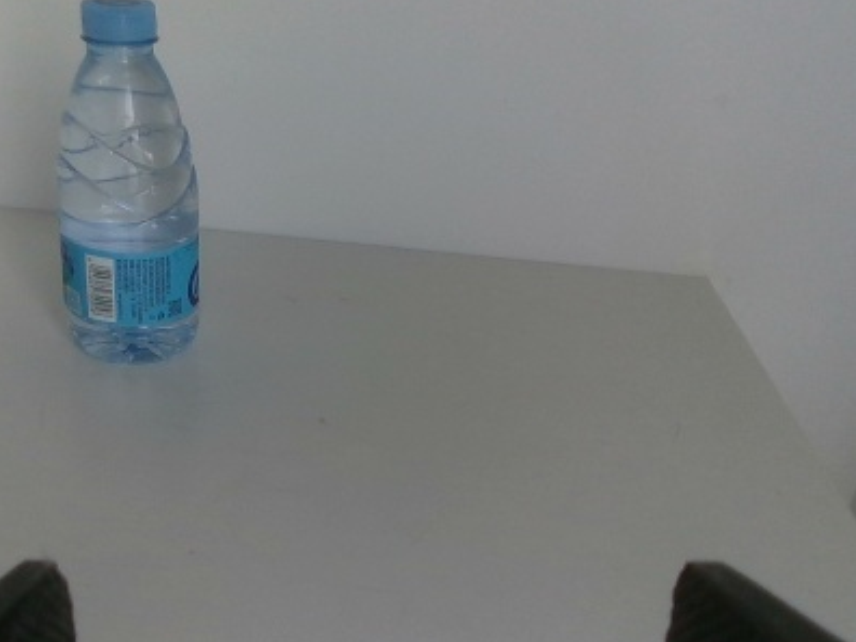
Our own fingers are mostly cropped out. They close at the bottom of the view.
- TCP aim correction toward the bottle: 3.9 inches to the left / 0.1 inches up
- remaining stroke from the gripper tips to the bottle: 13.8 inches
